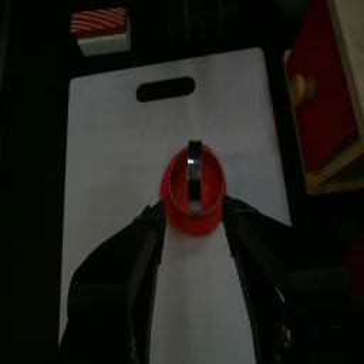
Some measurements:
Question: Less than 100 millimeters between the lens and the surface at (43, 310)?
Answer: no

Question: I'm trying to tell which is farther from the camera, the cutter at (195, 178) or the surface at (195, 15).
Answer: the surface at (195, 15)

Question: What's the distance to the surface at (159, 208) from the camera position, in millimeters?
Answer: 128 millimeters

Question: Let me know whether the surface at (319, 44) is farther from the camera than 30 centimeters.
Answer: no

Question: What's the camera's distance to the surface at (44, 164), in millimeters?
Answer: 307 millimeters

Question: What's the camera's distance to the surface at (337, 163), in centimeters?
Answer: 21.6 centimeters

